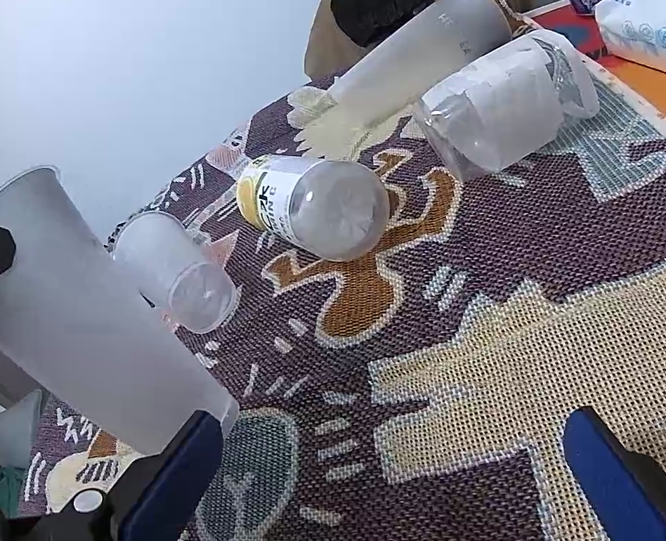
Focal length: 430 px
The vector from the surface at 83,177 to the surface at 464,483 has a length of 243.0 cm.
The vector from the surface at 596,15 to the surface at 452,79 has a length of 16.2 cm.
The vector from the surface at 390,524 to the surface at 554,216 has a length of 16.8 cm.
